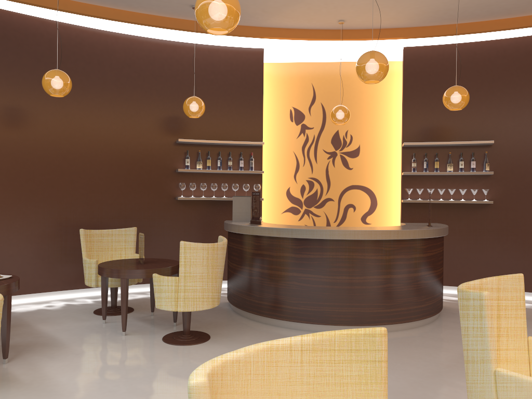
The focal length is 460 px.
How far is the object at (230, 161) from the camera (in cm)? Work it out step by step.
Opposite edges: (230, 151), (230, 170)
Physical span ≈ 29.1 cm
Span in the image = 170 − 151 = 19 px
Distance from the camera = focal length × physical span ÷ span in the image = 460 × 29.1 ÷ 19 = 704.5 cm
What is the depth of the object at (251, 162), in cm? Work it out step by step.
Opposite edges: (251, 152), (251, 171)
Physical span ≈ 29.0 cm
Span in the image = 171 − 152 = 19 px
Distance from the camera = focal length × physical span ÷ span in the image = 460 × 29.0 ÷ 19 = 702.1 cm
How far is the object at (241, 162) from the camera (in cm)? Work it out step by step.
Opposite edges: (241, 152), (241, 170)
Physical span ≈ 29.5 cm
Span in the image = 170 − 152 = 18 px
Distance from the camera = focal length × physical span ÷ span in the image = 460 × 29.5 ÷ 18 = 753.9 cm
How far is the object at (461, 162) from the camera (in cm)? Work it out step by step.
Opposite edges: (461, 152), (461, 172)
Physical span ≈ 28.8 cm
Span in the image = 172 − 152 = 20 px
Distance from the camera = focal length × physical span ÷ span in the image = 460 × 28.8 ÷ 20 = 662.4 cm
